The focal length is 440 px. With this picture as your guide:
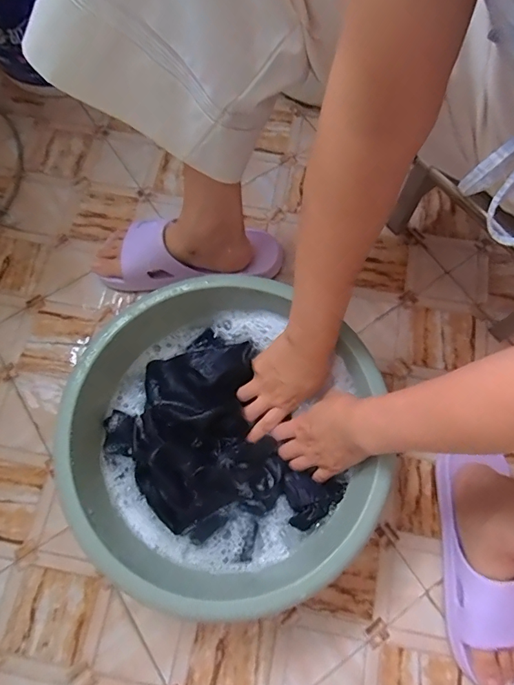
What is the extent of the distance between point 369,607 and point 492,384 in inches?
13.61

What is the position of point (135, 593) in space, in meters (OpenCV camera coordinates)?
(-0.120, 0.250, 0.432)

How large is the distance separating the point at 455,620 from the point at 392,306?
1.267ft

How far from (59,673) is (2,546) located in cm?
15.5

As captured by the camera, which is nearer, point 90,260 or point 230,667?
point 230,667

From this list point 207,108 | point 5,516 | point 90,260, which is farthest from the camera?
point 90,260

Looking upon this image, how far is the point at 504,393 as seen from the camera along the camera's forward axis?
0.958ft

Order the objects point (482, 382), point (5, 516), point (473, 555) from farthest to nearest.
point (5, 516), point (473, 555), point (482, 382)

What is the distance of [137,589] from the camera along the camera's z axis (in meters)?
0.42

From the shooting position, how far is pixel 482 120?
37.7cm

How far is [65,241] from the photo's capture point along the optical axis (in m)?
0.66

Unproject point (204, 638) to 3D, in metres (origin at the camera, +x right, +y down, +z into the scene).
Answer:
(-0.060, 0.335, 0.493)

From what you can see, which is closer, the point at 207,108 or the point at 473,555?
the point at 207,108

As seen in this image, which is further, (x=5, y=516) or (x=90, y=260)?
(x=90, y=260)

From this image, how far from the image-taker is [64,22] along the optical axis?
0.36 m

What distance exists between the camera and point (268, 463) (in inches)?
19.49

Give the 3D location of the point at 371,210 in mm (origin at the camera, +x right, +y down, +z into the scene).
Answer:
(92, -106, 351)

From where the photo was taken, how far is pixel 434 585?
20.08 inches

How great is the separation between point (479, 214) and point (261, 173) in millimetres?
339

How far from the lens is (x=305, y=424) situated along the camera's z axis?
48.1cm

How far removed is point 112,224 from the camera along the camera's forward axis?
66.7cm

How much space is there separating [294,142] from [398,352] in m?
0.38

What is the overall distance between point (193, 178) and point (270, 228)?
18.0 cm
